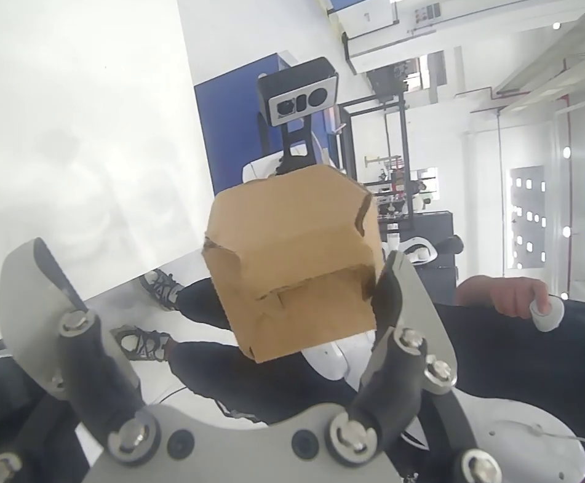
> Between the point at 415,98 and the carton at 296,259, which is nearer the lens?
carton at 296,259
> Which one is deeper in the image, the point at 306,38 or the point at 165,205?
point at 306,38
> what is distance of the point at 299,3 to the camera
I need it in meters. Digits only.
3.75
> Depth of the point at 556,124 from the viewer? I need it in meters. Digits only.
5.97
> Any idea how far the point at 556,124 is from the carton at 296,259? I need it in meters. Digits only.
8.02
